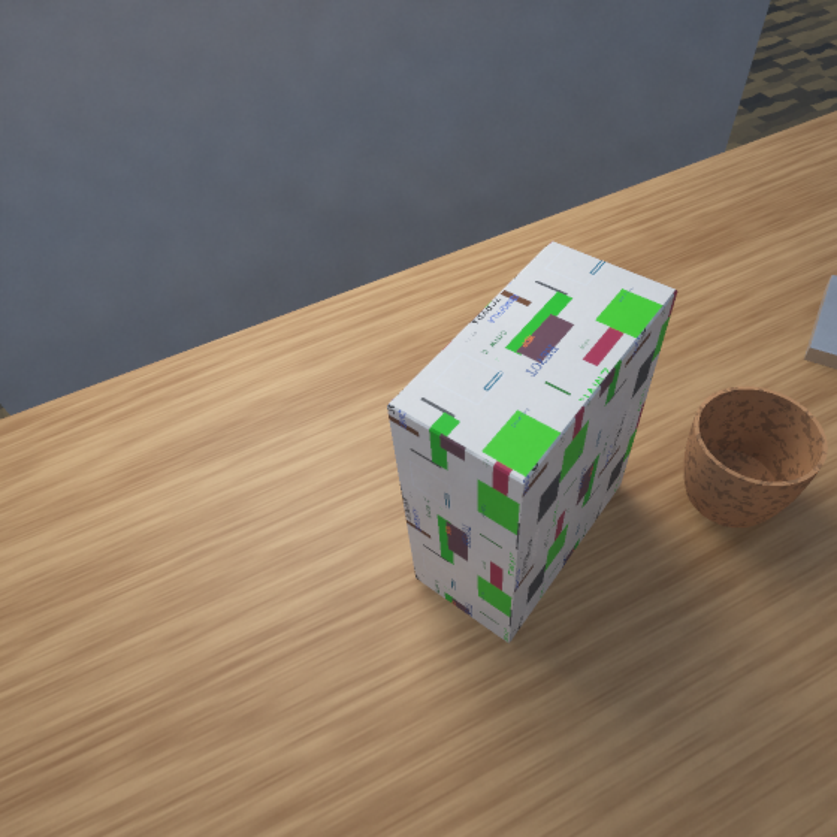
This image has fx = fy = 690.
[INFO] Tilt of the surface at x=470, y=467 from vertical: 0 deg
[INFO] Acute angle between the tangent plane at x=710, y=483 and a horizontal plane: 86 deg
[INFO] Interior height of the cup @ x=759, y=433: 4.4 centimeters
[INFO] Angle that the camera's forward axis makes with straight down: 39 deg
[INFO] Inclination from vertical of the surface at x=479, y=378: 90 deg
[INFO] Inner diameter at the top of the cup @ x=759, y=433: 5.4 centimeters
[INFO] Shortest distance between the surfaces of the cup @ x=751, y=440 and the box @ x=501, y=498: 2.6 centimeters
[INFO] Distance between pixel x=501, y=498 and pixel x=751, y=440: 19.9 centimeters
